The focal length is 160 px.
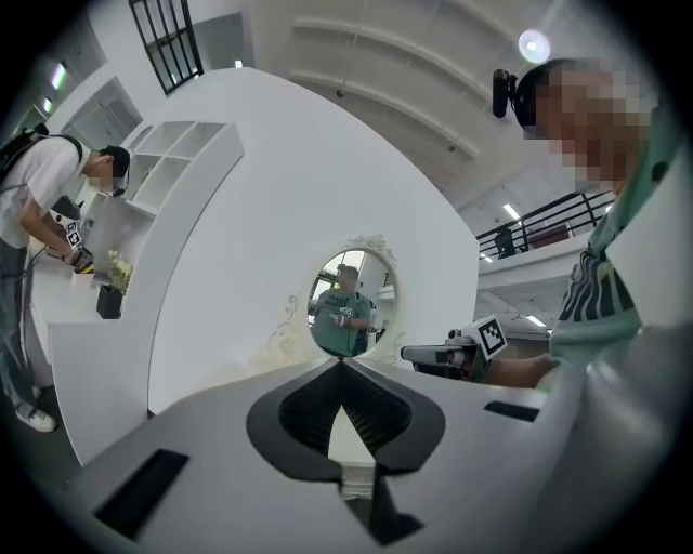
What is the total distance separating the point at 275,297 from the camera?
0.734m

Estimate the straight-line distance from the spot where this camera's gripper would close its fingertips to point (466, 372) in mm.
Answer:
271

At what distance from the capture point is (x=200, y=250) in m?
0.688

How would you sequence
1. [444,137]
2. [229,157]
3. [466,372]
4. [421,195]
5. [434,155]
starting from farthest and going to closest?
[434,155] → [444,137] → [421,195] → [229,157] → [466,372]

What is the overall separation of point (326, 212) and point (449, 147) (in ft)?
16.536

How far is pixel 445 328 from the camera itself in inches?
36.21

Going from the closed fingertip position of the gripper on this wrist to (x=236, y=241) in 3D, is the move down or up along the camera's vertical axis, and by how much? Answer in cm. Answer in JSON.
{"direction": "up", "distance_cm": 23.8}

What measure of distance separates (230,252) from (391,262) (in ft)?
2.755

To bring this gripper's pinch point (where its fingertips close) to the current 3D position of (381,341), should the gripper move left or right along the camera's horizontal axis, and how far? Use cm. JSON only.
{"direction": "right", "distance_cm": 18.1}

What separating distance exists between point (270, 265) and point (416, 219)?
93.2cm

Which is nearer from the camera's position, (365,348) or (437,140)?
(365,348)

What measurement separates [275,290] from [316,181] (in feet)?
2.217

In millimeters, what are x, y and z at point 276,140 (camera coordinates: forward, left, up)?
(890, 478, 962)

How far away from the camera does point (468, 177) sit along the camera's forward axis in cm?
393.5

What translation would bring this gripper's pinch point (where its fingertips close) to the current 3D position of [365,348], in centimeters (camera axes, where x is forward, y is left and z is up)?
(68.6, -9.5, -31.3)

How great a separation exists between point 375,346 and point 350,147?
131.9 cm

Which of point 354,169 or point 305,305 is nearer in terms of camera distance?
point 305,305

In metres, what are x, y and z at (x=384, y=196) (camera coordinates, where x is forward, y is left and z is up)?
(0.971, -0.254, 0.524)

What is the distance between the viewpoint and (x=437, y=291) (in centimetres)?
94.6

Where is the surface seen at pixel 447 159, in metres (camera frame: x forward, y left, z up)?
(3.706, -2.997, 3.472)

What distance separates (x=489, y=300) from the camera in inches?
127.74

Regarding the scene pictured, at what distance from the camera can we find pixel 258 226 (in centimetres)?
77.4

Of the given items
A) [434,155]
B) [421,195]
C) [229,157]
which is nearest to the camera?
[229,157]

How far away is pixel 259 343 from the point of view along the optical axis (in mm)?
680

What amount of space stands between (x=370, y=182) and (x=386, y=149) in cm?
42.8

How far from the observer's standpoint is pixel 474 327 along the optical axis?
244mm

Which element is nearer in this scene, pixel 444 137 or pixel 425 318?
pixel 425 318
